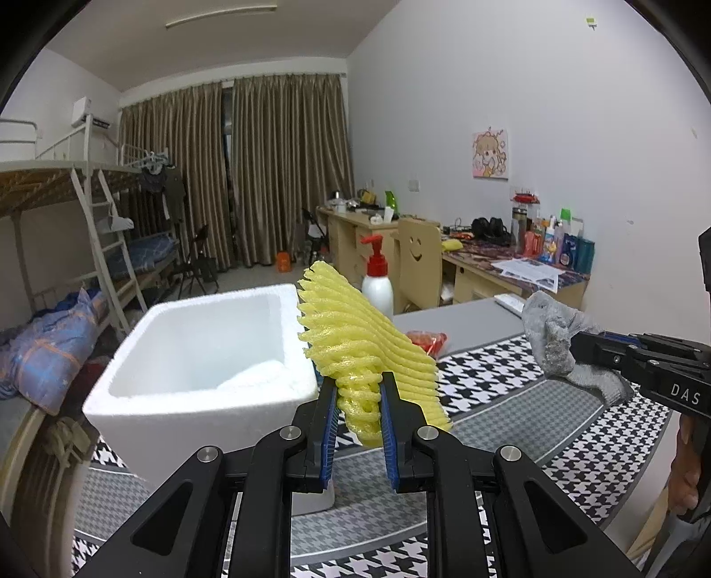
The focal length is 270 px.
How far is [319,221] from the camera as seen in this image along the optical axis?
341.1 cm

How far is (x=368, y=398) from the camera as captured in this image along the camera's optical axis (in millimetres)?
102

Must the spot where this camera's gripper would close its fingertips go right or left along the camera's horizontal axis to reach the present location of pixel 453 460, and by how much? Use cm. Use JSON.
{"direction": "right", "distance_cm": 2.7}

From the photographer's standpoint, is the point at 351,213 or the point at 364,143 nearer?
the point at 351,213

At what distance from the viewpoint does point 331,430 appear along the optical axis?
86mm

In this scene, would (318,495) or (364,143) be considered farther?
(364,143)

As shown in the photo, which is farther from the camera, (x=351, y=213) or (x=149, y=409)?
(x=351, y=213)

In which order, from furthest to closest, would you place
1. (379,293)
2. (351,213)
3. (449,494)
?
(351,213), (379,293), (449,494)

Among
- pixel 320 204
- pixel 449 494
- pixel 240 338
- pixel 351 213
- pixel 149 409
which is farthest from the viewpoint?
pixel 320 204

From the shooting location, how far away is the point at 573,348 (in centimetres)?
13.8

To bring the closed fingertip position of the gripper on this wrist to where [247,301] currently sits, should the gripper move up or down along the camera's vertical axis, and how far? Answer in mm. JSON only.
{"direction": "up", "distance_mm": 43}

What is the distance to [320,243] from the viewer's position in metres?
3.09

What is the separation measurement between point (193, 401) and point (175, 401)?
0.01 meters

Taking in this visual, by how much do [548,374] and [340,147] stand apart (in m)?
3.93

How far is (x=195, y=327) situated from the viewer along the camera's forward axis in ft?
0.85

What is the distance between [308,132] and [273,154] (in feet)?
1.83

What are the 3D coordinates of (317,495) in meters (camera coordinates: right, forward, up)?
(-0.033, 0.189, -0.156)

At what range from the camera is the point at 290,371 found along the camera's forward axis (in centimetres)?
15.8

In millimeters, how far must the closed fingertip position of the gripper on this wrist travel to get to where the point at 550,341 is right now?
114

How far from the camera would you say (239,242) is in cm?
344.4

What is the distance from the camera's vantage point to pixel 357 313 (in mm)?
122

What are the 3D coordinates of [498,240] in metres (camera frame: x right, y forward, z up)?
(0.712, 1.231, 0.349)

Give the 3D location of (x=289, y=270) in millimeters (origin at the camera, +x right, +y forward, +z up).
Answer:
(-847, 3296, 477)

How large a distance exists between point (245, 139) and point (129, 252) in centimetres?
202.7

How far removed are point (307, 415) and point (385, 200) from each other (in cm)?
290.1

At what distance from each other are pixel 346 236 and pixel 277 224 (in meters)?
1.41

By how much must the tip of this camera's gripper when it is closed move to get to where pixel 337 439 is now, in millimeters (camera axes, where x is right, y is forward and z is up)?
(-23, 161, -116)
